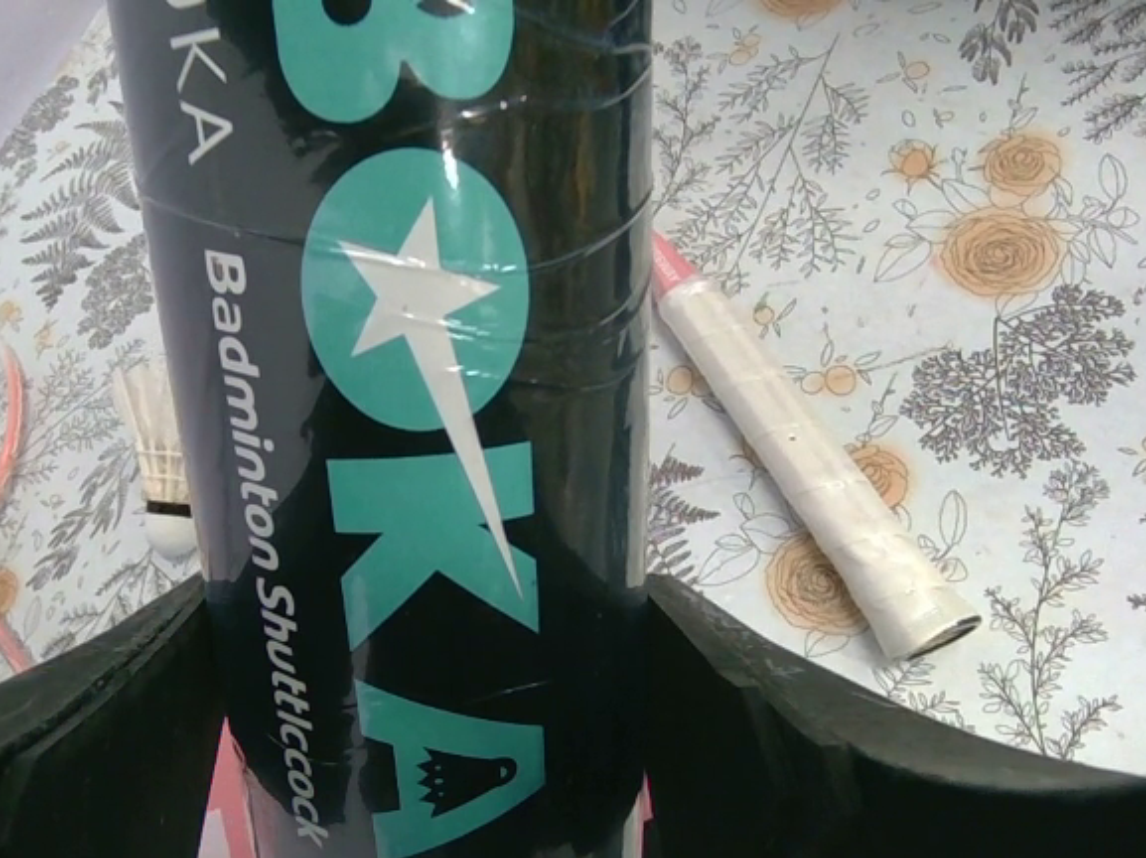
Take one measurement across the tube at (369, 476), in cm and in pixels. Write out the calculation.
Actual span ~ 5.8 cm
Edges: (189, 476), (644, 476)
Span in the image = 644 - 189 = 455 px
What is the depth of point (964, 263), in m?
0.330
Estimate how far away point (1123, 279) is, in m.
0.308
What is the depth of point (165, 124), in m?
0.090
